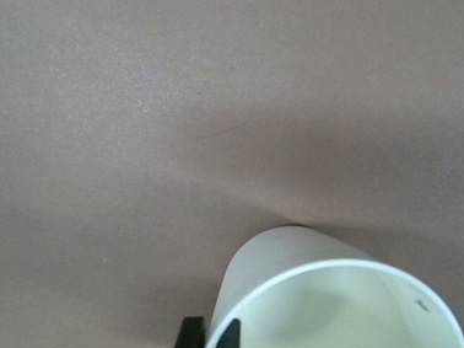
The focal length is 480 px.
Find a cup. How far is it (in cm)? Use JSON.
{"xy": [332, 315], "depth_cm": 21.1}
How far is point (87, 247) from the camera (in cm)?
21.7
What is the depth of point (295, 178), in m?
0.21
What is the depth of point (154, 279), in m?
0.22
